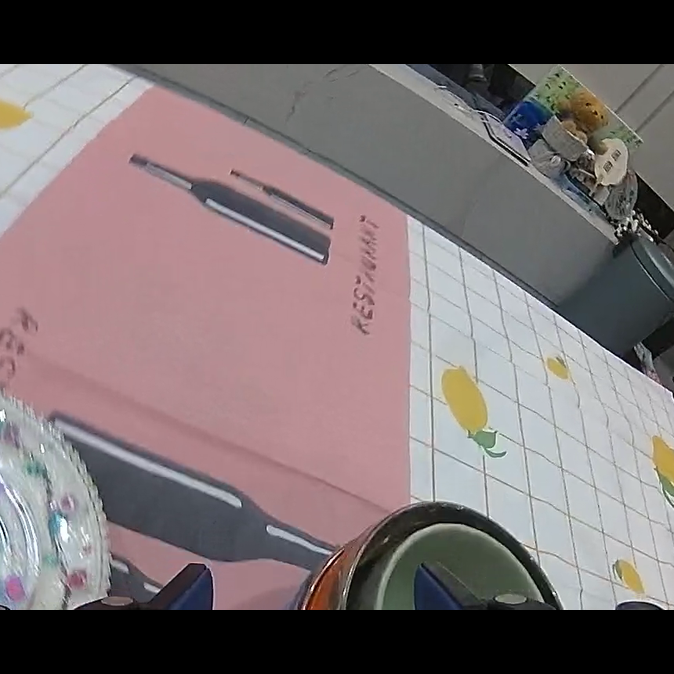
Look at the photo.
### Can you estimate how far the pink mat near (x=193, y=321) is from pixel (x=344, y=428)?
113 mm

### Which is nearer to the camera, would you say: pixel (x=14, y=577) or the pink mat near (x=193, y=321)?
Pixel (x=14, y=577)

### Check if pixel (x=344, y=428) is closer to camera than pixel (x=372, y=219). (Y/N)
Y

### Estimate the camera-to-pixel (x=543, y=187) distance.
1578 mm

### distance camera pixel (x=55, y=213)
345 mm

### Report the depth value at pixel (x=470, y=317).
539 mm

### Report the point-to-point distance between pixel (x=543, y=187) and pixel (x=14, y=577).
1654 mm

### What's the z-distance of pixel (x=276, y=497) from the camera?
297 mm

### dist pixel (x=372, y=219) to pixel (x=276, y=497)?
337 mm

